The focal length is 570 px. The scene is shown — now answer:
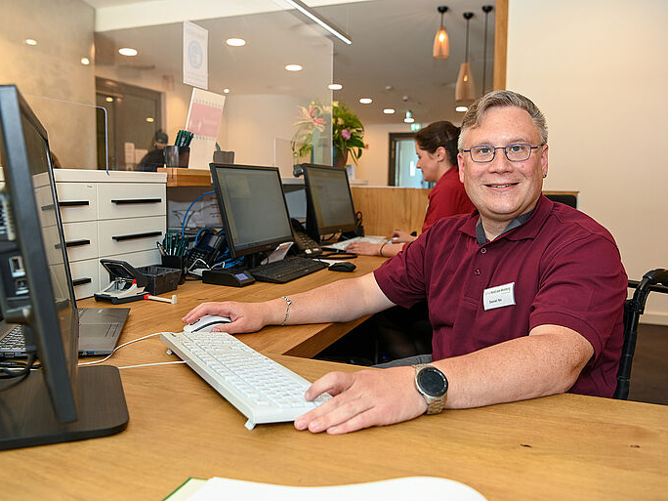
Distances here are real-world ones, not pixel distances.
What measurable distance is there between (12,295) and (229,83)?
368 centimetres

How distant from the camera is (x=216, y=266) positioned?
212 centimetres

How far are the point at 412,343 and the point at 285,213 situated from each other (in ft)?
2.56

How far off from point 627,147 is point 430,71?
4.93 m

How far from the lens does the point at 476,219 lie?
58.4 inches

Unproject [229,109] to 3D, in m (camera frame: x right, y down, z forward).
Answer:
(-0.62, -0.83, 3.38)

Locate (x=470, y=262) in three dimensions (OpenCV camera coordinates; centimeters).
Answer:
(33, 3, 140)

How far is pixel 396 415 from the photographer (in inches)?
32.3

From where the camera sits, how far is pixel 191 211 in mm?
2312

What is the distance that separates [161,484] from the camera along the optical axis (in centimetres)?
64

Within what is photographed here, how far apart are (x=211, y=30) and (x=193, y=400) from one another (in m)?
3.55

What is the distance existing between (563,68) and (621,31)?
0.44 metres

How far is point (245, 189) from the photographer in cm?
219

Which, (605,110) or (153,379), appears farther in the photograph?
(605,110)

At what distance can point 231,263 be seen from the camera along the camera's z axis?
2.17 m

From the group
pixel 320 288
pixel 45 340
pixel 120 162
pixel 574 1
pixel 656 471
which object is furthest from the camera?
pixel 120 162

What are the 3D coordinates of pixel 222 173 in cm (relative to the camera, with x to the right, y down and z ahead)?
(-40, -28, 204)

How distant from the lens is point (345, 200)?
3.36m

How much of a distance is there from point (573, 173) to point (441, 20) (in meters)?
2.57

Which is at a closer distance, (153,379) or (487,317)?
(153,379)

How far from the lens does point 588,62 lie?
4114 mm

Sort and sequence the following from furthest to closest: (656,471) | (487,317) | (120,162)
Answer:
1. (120,162)
2. (487,317)
3. (656,471)

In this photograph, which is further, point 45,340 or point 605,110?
point 605,110
